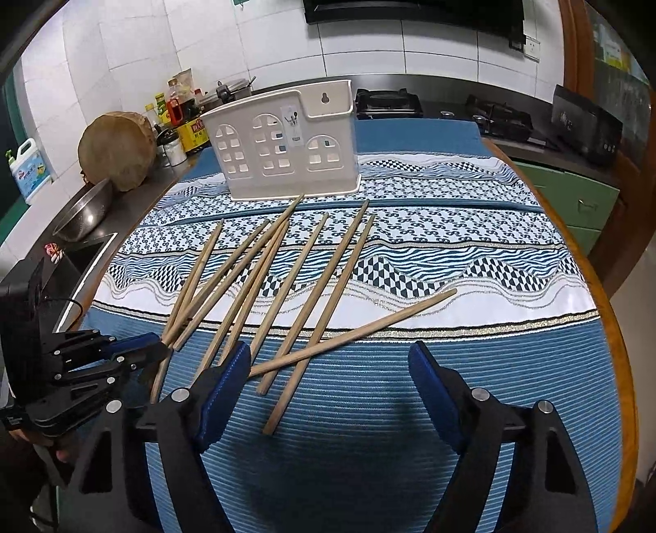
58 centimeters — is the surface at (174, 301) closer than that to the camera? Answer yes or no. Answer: Yes.
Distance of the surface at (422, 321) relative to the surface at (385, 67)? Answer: 105.5 centimeters.
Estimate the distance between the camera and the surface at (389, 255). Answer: 23.7 centimeters.
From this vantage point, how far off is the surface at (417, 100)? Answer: 60.2 centimeters.
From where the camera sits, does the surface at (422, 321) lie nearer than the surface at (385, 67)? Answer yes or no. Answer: Yes.
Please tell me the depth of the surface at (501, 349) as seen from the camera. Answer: 15.9 centimeters.
